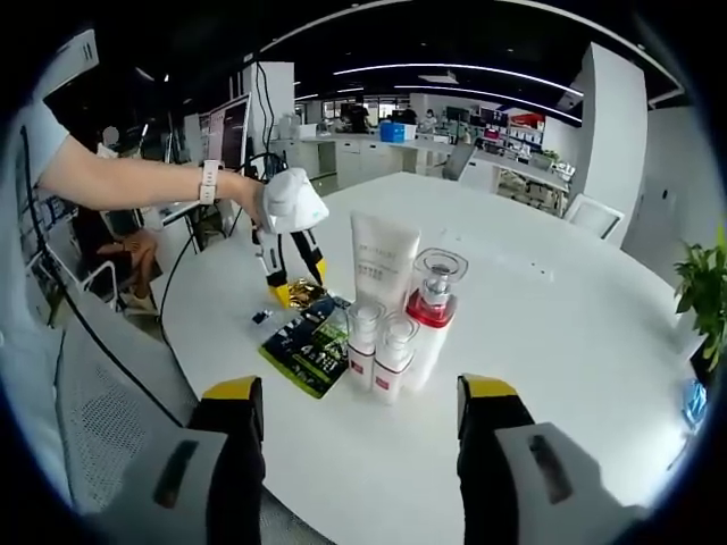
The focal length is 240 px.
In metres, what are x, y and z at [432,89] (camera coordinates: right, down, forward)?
(1.688, -4.351, 4.272)

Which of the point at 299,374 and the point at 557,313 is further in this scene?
the point at 557,313

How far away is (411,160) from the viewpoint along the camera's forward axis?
2770 millimetres

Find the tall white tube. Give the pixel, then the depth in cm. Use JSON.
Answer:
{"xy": [382, 262], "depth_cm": 18.9}

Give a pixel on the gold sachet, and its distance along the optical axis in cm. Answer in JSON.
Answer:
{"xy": [301, 294], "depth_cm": 38.6}

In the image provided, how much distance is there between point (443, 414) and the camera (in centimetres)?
21.8

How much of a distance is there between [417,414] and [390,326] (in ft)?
0.418

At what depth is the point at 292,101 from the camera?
3385 millimetres

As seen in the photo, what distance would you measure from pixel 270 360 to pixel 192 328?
16.4 cm

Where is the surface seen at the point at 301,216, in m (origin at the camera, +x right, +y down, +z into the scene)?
(-0.068, -0.064, 0.263)

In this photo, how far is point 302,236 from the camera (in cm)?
34.7

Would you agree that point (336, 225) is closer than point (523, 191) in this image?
Yes

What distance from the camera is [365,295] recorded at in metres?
0.210

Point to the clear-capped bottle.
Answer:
(428, 307)

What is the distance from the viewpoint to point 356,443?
197mm

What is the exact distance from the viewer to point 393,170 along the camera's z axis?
2.669 meters

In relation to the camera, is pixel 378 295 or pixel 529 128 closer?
pixel 378 295

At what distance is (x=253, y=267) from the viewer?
0.454 m

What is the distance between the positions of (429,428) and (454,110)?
19.202 feet

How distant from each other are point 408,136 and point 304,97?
3.659m
